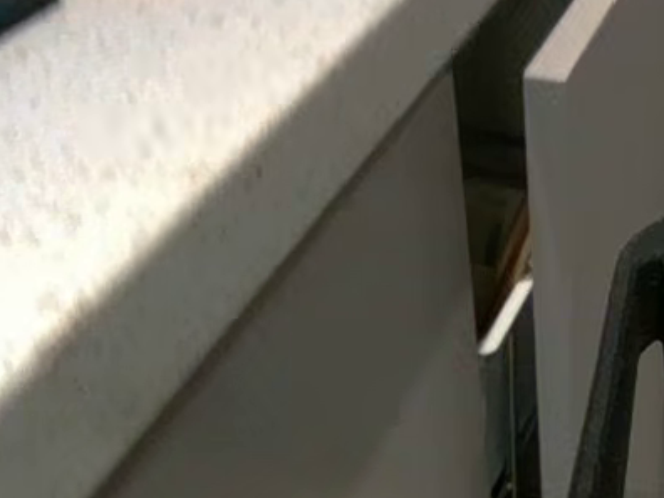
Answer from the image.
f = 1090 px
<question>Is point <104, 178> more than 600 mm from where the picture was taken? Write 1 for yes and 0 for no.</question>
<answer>0</answer>
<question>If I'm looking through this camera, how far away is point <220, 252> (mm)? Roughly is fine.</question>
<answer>288 mm</answer>
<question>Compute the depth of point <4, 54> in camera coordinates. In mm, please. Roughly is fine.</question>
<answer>351 mm</answer>
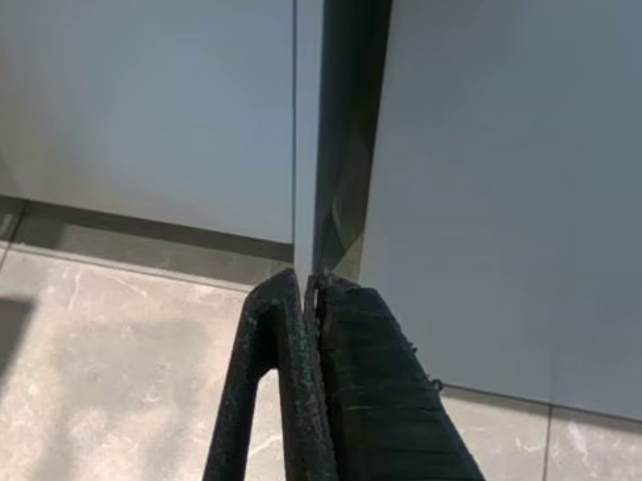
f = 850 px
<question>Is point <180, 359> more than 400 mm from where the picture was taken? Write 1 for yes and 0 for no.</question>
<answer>1</answer>
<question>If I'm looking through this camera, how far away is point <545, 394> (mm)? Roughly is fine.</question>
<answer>818 mm</answer>
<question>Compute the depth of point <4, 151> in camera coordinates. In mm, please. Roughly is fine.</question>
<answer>778 mm</answer>
